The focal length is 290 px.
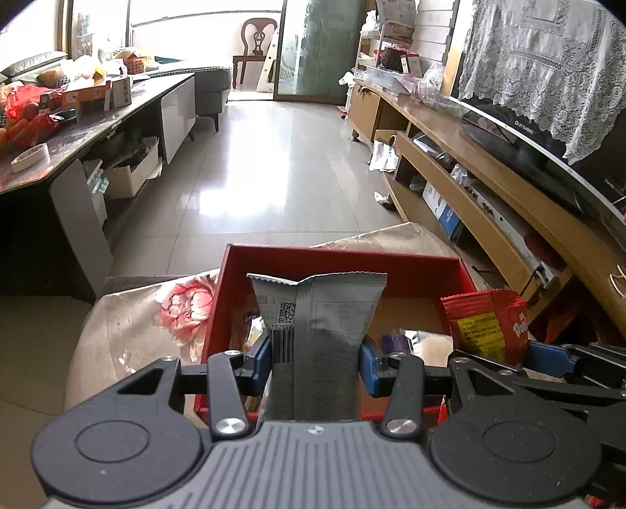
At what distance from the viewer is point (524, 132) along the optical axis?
557 millimetres

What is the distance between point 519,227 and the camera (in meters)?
0.467

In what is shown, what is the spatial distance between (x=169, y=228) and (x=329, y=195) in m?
0.592

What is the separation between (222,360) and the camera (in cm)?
9.8

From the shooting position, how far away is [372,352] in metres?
0.119

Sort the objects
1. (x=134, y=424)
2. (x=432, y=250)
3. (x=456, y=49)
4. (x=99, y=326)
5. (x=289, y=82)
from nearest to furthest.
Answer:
(x=134, y=424)
(x=99, y=326)
(x=432, y=250)
(x=456, y=49)
(x=289, y=82)

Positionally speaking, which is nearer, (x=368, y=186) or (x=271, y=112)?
(x=368, y=186)

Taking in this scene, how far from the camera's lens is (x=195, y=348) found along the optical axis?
0.286 metres

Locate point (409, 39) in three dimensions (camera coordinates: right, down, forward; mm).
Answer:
(547, -1350, 1220)

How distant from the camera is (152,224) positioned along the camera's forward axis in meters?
0.844

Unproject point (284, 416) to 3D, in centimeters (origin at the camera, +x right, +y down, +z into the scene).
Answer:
(-1.4, 6.7, 12.5)

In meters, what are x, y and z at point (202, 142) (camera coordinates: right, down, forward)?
(-0.606, -0.702, 1.377)

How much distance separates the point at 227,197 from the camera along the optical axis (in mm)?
1009

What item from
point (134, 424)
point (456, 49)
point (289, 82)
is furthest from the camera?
point (289, 82)

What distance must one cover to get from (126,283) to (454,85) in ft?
3.611

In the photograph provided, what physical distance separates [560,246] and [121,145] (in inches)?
44.44

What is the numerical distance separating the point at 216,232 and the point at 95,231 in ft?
1.378

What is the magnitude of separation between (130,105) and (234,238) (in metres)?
0.525

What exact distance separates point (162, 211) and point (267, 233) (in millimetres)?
395

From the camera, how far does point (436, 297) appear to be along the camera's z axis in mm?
361

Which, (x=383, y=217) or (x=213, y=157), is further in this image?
(x=213, y=157)

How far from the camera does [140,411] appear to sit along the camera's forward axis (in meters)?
0.058

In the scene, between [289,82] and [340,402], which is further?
[289,82]
